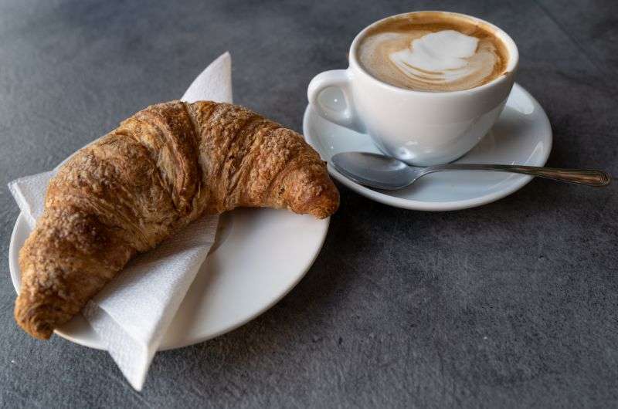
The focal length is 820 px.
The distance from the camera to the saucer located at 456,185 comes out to 45.7 cm.
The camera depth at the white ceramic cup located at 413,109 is 43.9 cm.
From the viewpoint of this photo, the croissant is 41.6 cm away.
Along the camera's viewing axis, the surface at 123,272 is 40.7 cm out.
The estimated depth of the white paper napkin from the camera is 40.3 cm.
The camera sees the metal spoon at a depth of 46.0 cm.
